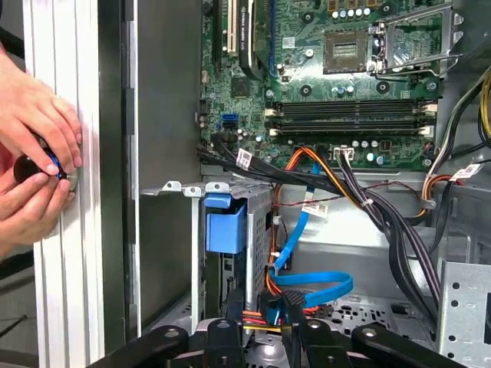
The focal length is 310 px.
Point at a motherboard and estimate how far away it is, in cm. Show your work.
Position in the image: (299, 73)
Edges: (201, 79), (440, 86)
Size in pixels = √((440 - 201)² + (86 - 79)²) = 239 px
True size ≈ 24.2 cm
Distance = focal length · true size / size in pixels = 310 · 24.2 / 239 = 31.4 cm
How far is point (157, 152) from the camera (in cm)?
26.0
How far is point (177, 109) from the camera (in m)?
0.296
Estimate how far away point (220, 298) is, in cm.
21.5
